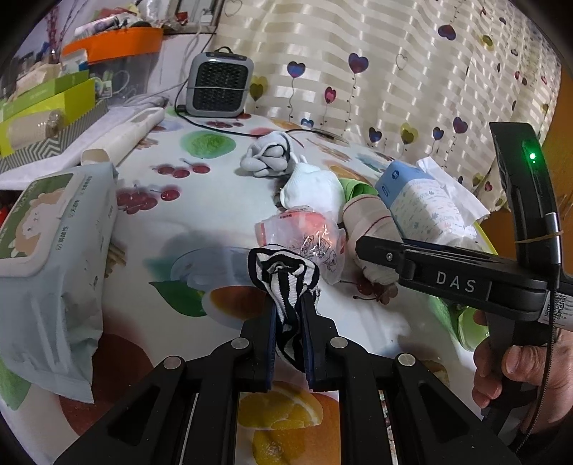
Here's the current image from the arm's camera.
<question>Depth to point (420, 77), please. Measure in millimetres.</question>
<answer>Roughly 428 millimetres.</answer>
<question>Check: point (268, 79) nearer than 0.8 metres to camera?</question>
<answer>yes</answer>
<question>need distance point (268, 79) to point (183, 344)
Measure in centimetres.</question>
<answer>Approximately 57.6 centimetres.</answer>
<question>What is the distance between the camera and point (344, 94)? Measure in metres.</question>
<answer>0.510 metres.</answer>
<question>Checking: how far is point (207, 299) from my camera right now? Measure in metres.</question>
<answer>Around 0.137 metres.</answer>
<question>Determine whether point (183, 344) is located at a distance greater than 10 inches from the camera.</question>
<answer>no</answer>
